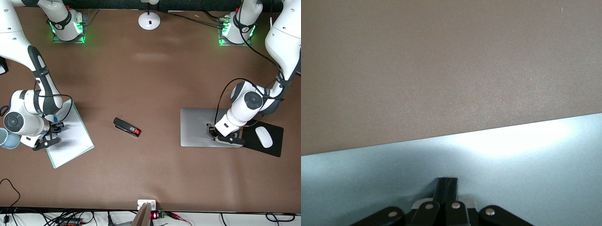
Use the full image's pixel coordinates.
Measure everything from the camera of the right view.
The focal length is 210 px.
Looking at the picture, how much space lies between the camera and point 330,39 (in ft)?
0.585

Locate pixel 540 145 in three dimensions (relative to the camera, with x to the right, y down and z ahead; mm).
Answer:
(77, 28, 175)

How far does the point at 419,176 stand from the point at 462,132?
0.166 ft

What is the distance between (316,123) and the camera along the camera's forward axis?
170 mm

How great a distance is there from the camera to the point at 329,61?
17.6 centimetres

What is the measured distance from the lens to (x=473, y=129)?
177mm

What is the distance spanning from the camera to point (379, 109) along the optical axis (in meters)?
0.174

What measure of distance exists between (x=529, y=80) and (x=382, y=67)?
0.427 ft

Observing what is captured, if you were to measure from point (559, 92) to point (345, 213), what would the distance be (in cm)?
20.4

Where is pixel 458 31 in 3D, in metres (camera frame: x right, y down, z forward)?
(0.006, -0.074, 0.186)

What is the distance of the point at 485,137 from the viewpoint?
173mm

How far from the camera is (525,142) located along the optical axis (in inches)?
6.87

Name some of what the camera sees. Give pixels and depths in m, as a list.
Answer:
- pale lid (556, 169): 0.173 m

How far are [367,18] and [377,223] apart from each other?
16.2cm

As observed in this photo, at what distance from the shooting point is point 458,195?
16.5cm

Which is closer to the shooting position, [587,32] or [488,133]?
[488,133]

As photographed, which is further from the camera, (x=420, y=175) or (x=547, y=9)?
(x=547, y=9)
